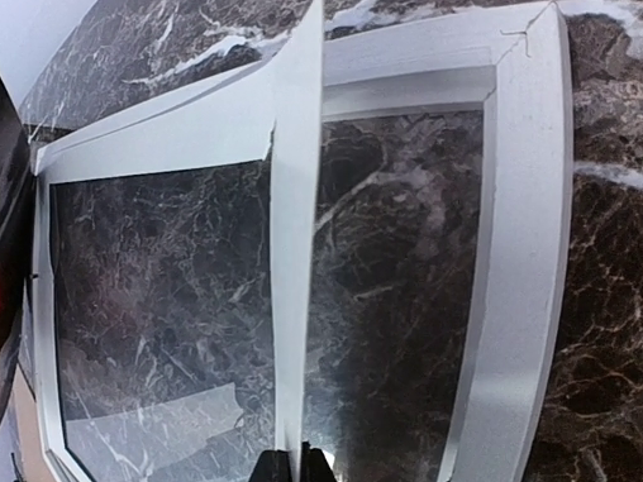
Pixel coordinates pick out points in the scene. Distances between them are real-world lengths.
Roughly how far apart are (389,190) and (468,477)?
81 millimetres

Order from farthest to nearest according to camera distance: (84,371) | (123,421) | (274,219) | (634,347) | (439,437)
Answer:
(84,371)
(123,421)
(274,219)
(439,437)
(634,347)

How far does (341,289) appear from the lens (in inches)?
5.23

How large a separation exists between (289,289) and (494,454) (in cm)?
8.3

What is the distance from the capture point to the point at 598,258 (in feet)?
0.279

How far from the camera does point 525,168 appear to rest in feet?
0.289

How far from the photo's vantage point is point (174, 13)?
211mm

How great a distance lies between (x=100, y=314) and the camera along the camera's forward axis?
0.870ft

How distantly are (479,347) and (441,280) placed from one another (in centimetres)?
2.2

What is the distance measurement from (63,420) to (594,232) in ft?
1.450

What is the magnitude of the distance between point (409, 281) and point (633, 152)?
0.068 m

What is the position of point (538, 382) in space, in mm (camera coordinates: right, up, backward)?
(49, -31, -86)

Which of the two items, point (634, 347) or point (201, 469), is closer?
point (634, 347)

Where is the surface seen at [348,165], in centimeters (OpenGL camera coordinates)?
(0.8, 2.3, -13.2)

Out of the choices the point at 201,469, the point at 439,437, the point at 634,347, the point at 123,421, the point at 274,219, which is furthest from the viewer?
the point at 123,421

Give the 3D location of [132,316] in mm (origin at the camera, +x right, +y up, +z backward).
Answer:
(-108, -44, -229)

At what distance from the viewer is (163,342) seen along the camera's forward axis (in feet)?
0.674

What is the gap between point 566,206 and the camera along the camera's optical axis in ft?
0.280

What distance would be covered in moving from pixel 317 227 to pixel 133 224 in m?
0.138

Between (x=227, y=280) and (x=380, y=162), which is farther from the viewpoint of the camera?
(x=227, y=280)

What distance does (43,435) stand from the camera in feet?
1.214

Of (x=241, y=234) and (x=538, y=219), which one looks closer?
(x=538, y=219)

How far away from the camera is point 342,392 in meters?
0.131
